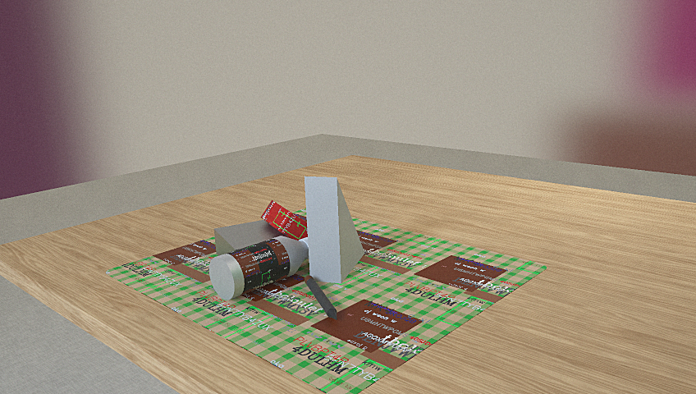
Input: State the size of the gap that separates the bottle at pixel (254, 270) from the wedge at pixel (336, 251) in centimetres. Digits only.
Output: 0.5
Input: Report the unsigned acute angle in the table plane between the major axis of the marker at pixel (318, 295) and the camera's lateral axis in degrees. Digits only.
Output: 71
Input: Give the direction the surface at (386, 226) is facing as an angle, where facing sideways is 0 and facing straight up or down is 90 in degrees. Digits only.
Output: 89
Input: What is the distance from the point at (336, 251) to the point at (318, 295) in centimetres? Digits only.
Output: 7.3
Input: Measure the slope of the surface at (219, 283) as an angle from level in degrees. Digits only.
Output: 90
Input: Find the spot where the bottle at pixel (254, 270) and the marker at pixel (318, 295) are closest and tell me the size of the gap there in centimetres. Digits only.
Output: 2.0
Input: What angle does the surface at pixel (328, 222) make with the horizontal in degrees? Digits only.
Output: 90
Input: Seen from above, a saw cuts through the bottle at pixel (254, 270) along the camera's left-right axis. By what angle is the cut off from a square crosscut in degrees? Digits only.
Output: 46
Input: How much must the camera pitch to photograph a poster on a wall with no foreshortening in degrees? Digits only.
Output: 15
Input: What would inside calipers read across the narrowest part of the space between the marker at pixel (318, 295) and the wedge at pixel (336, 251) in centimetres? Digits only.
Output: 0.6
